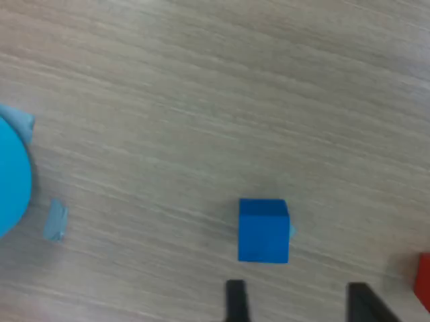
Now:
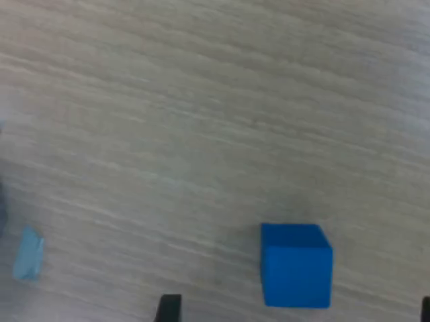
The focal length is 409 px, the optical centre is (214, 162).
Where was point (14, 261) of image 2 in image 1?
[44, 226]
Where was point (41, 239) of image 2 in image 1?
[66, 209]
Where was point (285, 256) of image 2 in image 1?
[255, 223]
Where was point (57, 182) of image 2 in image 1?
[78, 164]
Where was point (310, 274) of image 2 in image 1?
[274, 237]
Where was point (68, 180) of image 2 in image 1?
[87, 162]
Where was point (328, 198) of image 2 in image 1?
[293, 179]
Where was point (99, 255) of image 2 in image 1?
[112, 222]
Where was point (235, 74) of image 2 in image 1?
[219, 79]
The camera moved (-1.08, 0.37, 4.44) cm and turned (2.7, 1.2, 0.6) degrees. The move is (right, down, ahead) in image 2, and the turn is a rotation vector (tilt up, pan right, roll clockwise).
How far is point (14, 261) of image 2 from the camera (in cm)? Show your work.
Same point in image 1: (44, 226)
Lens distortion: small
Corrected for the turn = (44, 226) rotated by (-2.7, -1.2, -0.6) degrees = (33, 248)
Parallax in x = 33 - 14 = 19 px
Pixels from centre = 33 - 214 = -181 px
Depth = (focal length * move right - pixels from centre * move ahead) / parallax = (409 * (-1.08) - (-181) * 4.44) / 19 = (-441.72 - (-803.64)) / 19 = 361.92 / 19 = 19.0 cm
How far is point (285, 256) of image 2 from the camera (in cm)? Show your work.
Same point in image 1: (255, 223)
Lens distortion: small
Corrected for the turn = (255, 223) rotated by (-2.7, -1.2, -0.6) degrees = (247, 242)
Parallax in x = 247 - 285 = -38 px
Pixels from centre = 247 - 214 = 33 px
Depth = (focal length * move right - pixels from centre * move ahead) / parallax = (409 * (-1.08) - 33 * 4.44) / (-38) = (-441.72 - 146.52) / (-38) = -588.24 / (-38) = 15.5 cm
